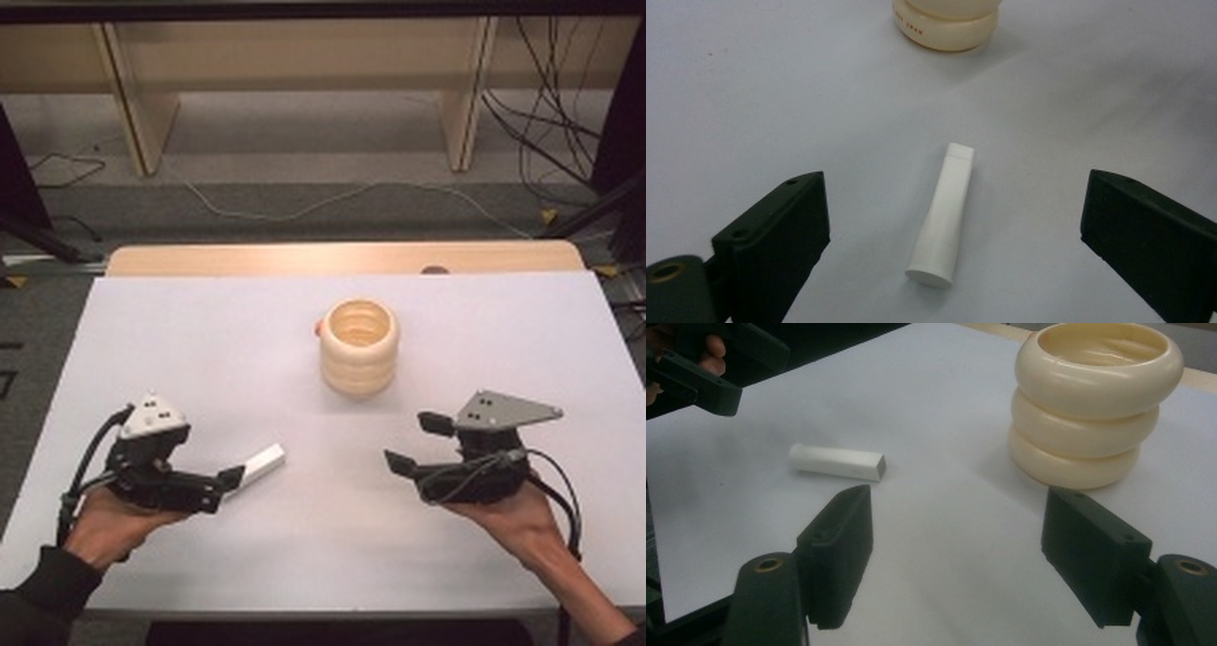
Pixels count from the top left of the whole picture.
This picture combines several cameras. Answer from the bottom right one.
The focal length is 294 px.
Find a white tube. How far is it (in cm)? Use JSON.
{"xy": [837, 462], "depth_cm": 26.5}
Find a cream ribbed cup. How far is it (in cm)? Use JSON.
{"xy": [1093, 404], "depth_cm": 17.9}
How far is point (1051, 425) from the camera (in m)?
0.205
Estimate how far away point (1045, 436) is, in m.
0.213
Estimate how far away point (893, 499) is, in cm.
25.2
